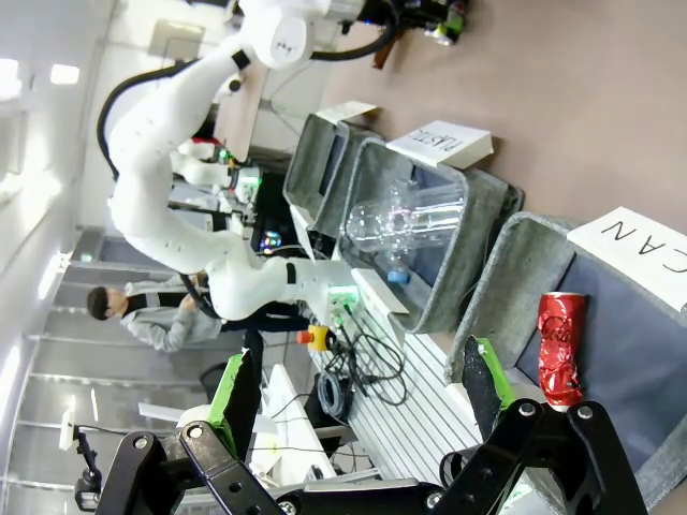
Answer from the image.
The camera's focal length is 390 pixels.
The vector from the red can at [560, 348] to the spot at [571, 307] has a length of 4.3 cm.
The vector from the spot at [430, 430] to the spot at [426, 410] has a length of 4.6 cm.
The vector from the spot at [648, 371] to the spot at [317, 176] has a length of 79.8 cm.
The vector from the spot at [306, 293] to the spot at [589, 268] has a length of 73.9 cm.
Of the spot at [317, 176] and the red can at [560, 348], the one with the larger depth is the spot at [317, 176].
The distance from the camera to the spot at [430, 430] is 75.4 cm.
